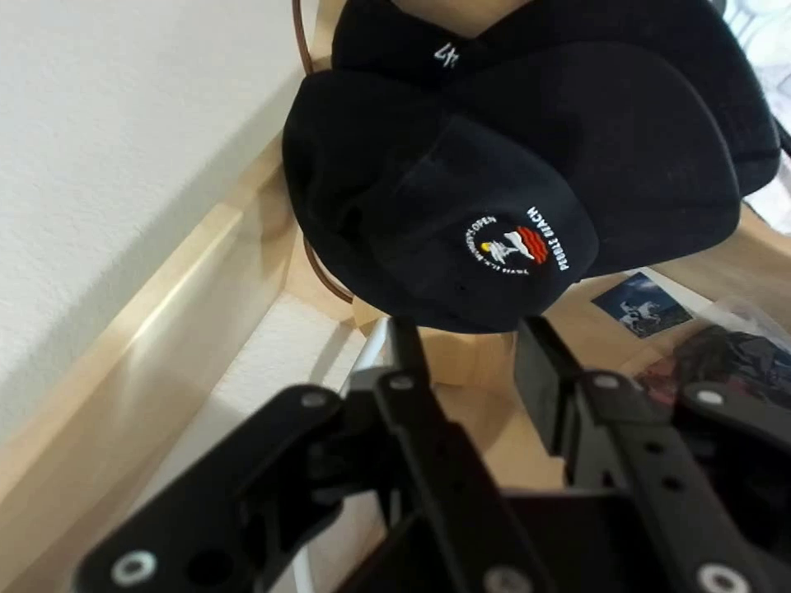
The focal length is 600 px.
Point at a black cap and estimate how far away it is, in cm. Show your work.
Position in the image: (457, 221)
Endpoints: (295, 214), (730, 166)
Span in pixels = sqrt((730 - 295)^2 + (214 - 166)^2) = 438 px
Physical span: about 24.5 cm
Distance = focal length * physical span / span in pixels = 600 * 24.5 / 438 = 33.6 cm
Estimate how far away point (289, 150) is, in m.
0.377
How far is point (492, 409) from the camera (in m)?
0.595
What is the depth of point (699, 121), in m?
0.288
